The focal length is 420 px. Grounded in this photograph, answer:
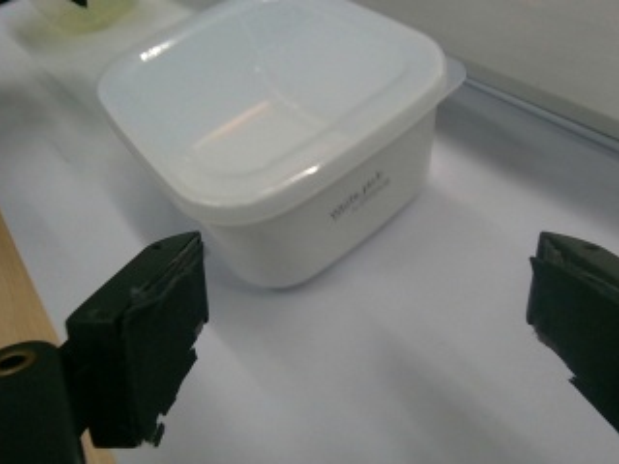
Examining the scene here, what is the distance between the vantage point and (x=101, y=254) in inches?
8.32

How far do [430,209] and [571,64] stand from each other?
4.40 inches

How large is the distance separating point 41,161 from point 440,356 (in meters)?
0.254

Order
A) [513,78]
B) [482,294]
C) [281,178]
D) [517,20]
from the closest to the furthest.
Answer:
1. [281,178]
2. [482,294]
3. [513,78]
4. [517,20]

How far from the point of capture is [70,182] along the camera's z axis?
24.7 centimetres

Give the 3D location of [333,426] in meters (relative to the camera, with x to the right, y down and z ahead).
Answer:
(0.009, 0.068, 0.146)

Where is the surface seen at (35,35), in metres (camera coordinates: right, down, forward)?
(-0.233, -0.168, 0.369)

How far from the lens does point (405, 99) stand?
0.142m

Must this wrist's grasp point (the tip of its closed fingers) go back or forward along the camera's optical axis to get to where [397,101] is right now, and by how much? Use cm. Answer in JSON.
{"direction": "forward", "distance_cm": 3.1}

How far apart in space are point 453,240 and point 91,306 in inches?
5.88

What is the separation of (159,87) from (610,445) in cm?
20.4

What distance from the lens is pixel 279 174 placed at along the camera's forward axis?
12.9 cm

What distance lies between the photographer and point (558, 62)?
0.695ft

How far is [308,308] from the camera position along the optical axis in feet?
0.572

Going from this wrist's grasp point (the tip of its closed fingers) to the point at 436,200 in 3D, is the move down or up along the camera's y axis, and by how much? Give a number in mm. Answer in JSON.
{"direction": "up", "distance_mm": 21}

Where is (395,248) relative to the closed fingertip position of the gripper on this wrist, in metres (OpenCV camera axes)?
(0.023, 0.001, 0.072)

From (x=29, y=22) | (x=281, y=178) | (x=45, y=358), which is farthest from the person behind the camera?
(x=29, y=22)

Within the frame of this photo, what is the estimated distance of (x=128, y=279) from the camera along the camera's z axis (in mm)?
77

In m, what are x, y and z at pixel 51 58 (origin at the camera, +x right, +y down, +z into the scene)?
(-0.203, -0.136, 0.340)

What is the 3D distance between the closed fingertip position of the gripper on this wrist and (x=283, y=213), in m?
0.038

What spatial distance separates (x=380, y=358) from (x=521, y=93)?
0.155m

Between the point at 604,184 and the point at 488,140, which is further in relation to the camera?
the point at 488,140

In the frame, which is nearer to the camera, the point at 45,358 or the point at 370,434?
the point at 45,358

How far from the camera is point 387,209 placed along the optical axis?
179 millimetres

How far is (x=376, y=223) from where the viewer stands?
0.179 metres

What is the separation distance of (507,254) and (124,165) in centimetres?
21.0

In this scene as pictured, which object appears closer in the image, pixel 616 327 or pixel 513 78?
pixel 616 327
